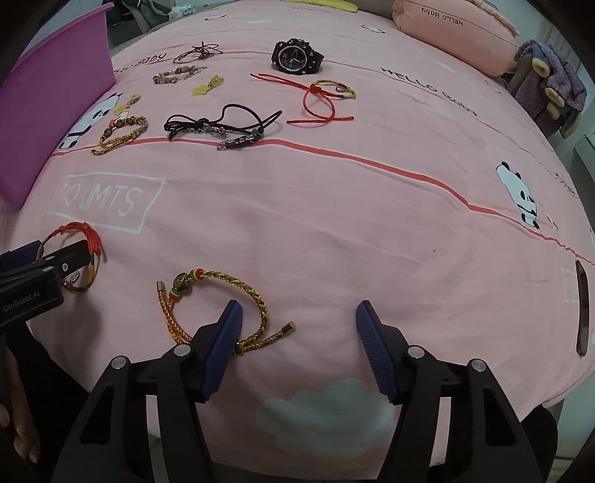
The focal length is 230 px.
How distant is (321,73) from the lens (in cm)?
22.3

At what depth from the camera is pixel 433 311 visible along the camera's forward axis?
11.4 centimetres

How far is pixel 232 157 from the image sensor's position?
0.470ft

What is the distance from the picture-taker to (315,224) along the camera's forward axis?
12.6cm

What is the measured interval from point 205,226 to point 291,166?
0.07 m

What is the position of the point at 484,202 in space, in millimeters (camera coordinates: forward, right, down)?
(157, 173, -48)

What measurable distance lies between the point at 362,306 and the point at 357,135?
0.438 feet

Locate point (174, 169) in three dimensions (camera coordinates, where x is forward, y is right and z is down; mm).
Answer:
(137, -88, -59)

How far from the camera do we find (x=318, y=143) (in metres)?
0.15

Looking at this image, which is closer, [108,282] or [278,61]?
[108,282]

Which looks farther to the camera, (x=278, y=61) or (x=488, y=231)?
(x=278, y=61)

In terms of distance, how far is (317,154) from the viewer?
14.7cm

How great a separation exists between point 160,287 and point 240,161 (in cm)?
9.4

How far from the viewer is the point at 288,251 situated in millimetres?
120

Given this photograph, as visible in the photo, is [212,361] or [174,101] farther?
[174,101]

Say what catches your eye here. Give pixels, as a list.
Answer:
- red cord bracelet [324,100]
- gold braided bracelet [212,294]
- dark phone [583,312]

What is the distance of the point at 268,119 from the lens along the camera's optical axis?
6.16 inches

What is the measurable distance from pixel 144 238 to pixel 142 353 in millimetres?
68
